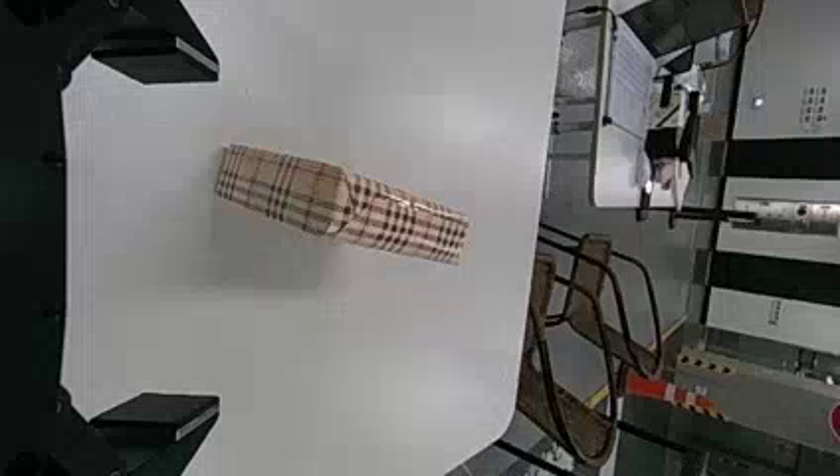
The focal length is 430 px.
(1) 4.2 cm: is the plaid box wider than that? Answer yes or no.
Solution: no
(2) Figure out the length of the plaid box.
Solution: about 14.0 cm
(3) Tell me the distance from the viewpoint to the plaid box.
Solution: about 18.8 cm
